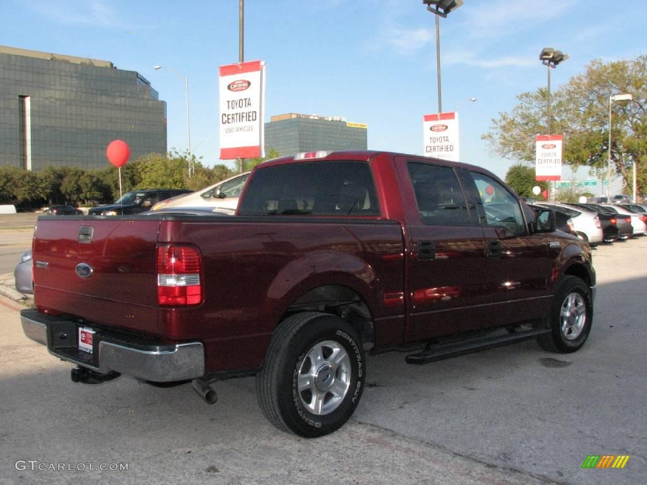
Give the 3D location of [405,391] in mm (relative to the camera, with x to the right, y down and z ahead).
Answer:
(659, 1190, 4926)

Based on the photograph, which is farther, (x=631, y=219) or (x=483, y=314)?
(x=631, y=219)

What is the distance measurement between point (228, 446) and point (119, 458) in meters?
0.64

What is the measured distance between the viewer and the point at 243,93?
1016 cm

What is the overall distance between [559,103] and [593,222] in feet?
85.8

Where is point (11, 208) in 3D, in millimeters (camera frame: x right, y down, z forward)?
(-32870, -3630, 64938)

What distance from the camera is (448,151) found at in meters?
16.9

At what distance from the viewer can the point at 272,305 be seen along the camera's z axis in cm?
366

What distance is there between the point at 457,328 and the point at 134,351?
8.49ft

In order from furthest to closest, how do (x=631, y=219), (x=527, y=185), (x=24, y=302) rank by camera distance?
(x=527, y=185) > (x=631, y=219) > (x=24, y=302)

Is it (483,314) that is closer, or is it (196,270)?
(196,270)

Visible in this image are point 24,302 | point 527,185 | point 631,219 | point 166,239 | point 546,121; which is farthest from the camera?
point 527,185

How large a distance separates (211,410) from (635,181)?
47321 millimetres

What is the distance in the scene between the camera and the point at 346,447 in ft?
12.4

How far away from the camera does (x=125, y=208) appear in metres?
20.2

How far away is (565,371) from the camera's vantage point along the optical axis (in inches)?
216

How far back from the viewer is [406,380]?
5258mm

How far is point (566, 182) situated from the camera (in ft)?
182

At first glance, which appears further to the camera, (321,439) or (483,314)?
(483,314)

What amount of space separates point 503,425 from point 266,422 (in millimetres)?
1591

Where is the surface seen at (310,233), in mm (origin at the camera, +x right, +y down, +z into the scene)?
(-81, -53, 3859)

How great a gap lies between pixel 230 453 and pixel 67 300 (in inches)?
58.6

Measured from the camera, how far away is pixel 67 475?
133 inches
